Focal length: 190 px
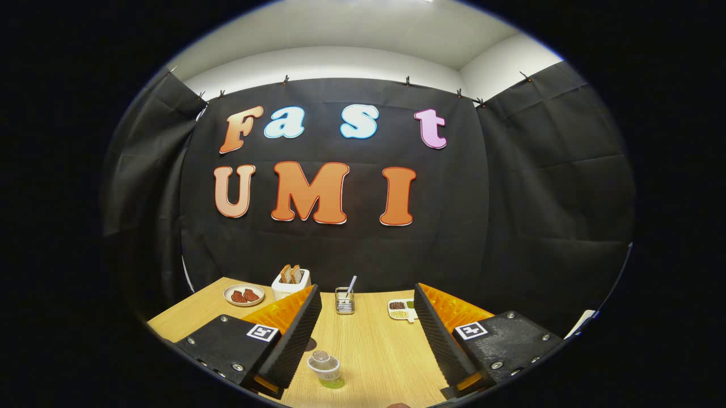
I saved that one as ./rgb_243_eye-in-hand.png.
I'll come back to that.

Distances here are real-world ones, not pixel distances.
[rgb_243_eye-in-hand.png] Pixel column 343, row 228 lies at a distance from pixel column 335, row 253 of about 131 mm.
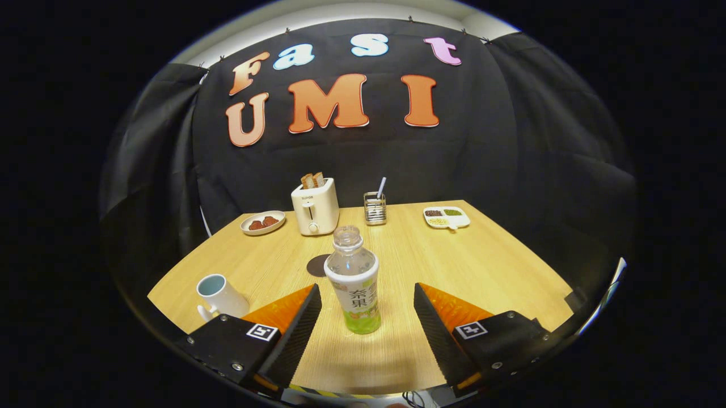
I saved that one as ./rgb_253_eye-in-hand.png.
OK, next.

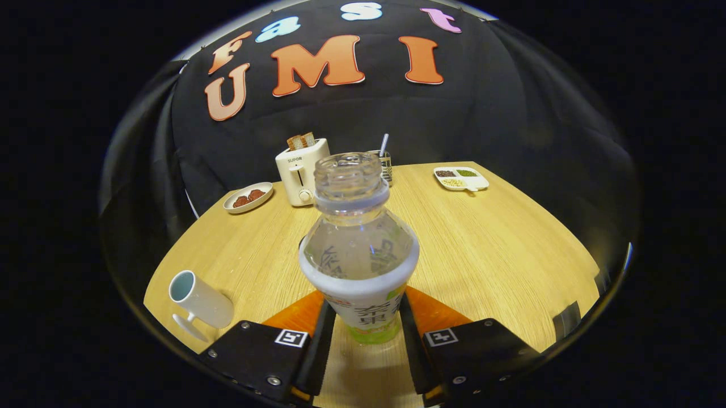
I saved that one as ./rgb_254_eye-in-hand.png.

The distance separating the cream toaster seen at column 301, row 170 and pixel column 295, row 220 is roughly 131 mm.
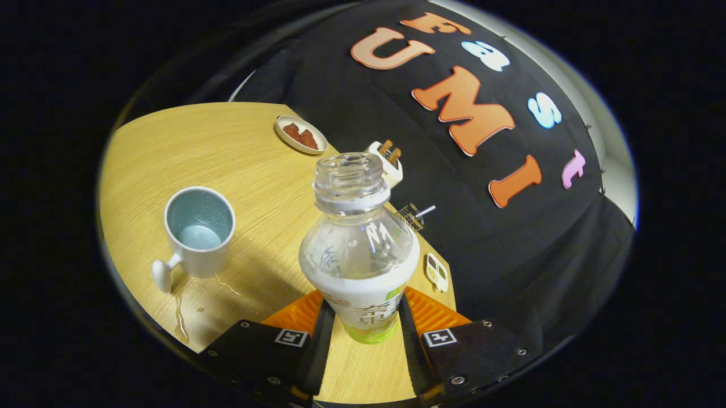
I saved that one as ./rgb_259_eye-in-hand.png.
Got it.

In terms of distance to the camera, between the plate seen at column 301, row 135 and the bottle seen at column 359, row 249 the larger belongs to the plate.
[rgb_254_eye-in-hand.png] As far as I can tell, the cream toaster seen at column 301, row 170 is 393 mm from the camera.
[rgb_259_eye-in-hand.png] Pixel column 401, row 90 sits 527 mm from the camera.
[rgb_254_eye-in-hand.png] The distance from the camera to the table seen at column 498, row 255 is 228 mm.
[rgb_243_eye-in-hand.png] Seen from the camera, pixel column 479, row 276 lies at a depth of 822 mm.
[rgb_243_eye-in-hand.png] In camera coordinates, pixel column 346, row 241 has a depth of 775 mm.
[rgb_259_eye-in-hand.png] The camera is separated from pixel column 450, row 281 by 662 mm.
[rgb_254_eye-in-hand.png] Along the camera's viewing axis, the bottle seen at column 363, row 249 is 79 mm out.
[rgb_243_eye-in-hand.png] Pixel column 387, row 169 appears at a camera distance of 791 mm.
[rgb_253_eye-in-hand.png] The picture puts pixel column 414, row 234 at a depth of 500 mm.
